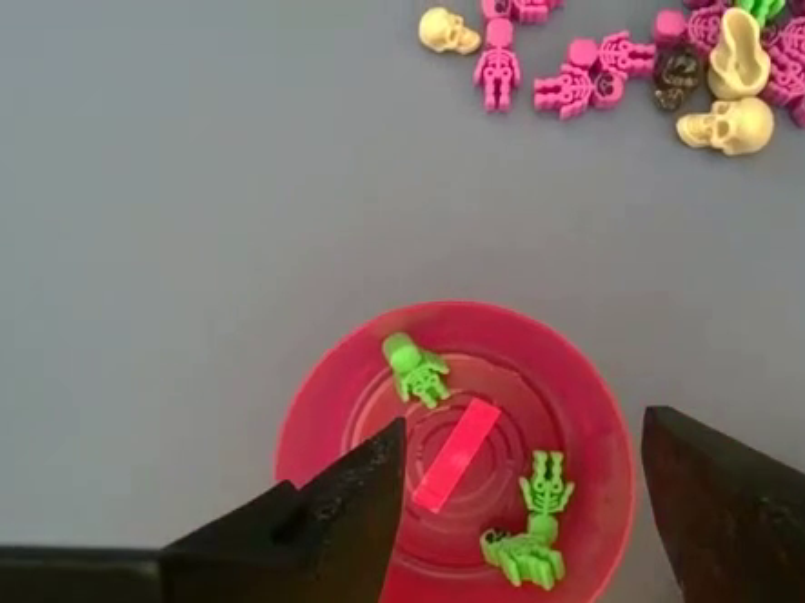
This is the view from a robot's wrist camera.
Range to the cream skull at 731,129 in cm?
approximately 22 centimeters
I need the width of the cream skull at 731,129. [cm]
approximately 2 centimeters
